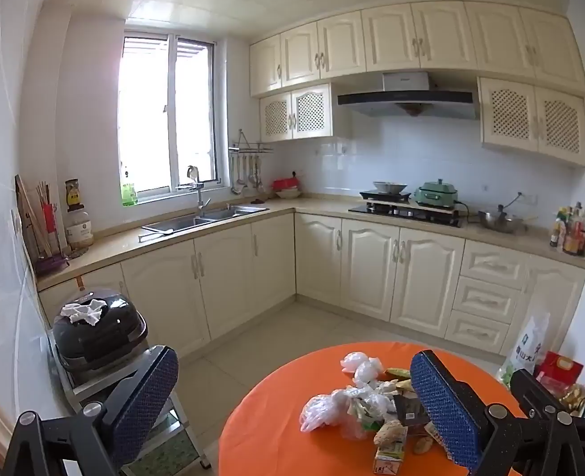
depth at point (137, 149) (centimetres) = 160
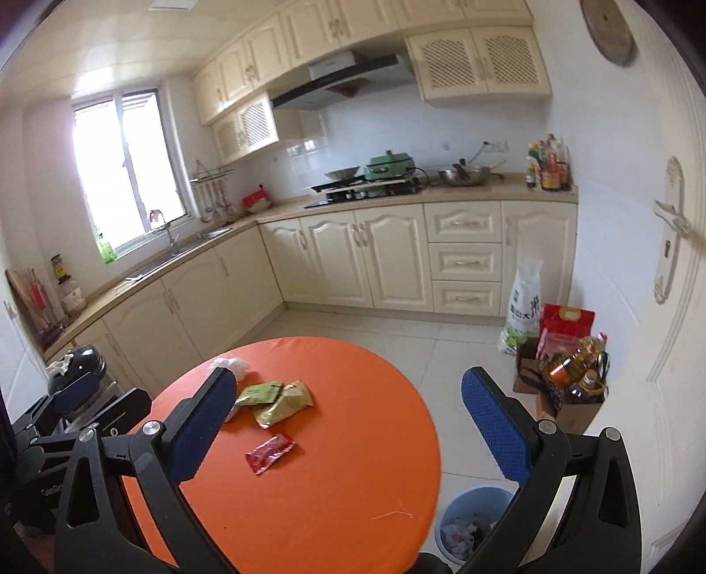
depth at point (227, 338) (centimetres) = 164
